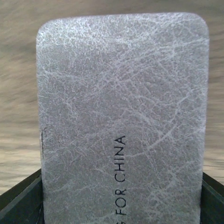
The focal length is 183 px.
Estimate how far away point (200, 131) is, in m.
0.067
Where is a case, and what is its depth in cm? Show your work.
Location: (123, 108)
Opposite edges: (39, 118), (206, 118)
Apparent size = 206 − 39 = 167 px
Real size ≈ 6.4 cm
Distance = focal length × real size ÷ apparent size = 183 × 6.4 ÷ 167 = 7.0 cm
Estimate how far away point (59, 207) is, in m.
0.074
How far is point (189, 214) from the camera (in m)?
0.072
